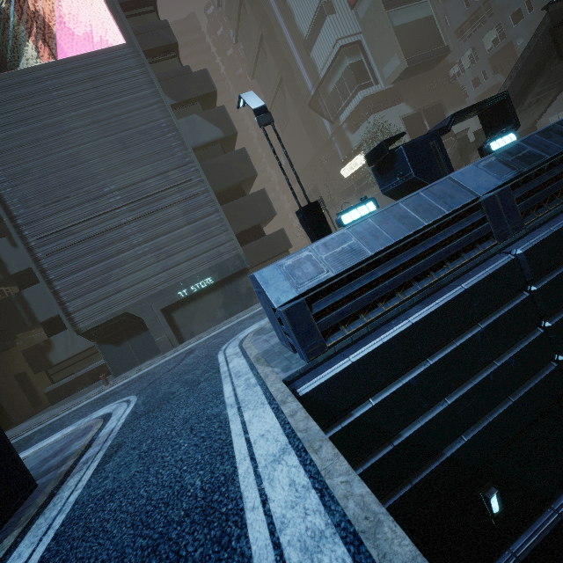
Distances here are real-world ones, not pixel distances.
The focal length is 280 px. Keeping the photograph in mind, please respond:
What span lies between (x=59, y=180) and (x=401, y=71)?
29.2 metres

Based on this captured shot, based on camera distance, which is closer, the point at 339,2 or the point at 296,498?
the point at 296,498

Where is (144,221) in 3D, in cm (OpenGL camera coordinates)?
(-711, 313, -1462)

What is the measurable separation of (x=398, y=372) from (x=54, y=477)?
24.5 feet

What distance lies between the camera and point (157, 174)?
1484 centimetres

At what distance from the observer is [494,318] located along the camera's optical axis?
6.16 metres

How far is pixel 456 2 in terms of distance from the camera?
35719 mm

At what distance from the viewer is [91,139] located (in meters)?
14.1

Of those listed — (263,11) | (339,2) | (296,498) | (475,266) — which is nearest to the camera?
(296,498)

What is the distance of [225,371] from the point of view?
738 centimetres

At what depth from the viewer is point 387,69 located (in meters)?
27.3

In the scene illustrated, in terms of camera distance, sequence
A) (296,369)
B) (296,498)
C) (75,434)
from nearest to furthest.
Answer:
1. (296,498)
2. (296,369)
3. (75,434)

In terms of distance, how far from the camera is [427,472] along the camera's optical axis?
18.5 feet

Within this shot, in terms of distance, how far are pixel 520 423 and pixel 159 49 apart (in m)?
25.2

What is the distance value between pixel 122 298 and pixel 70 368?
6.55 metres

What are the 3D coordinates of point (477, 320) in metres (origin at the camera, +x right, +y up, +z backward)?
(4.35, -0.87, -6.26)

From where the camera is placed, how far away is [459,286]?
6039mm

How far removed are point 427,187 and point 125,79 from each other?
16064 millimetres

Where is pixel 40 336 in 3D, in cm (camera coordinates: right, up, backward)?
(-1871, -428, -2189)

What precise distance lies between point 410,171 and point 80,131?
50.7 ft

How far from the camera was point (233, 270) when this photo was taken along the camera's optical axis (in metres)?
15.8

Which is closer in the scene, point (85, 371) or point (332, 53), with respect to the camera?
point (85, 371)

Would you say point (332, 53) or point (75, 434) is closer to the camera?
point (75, 434)
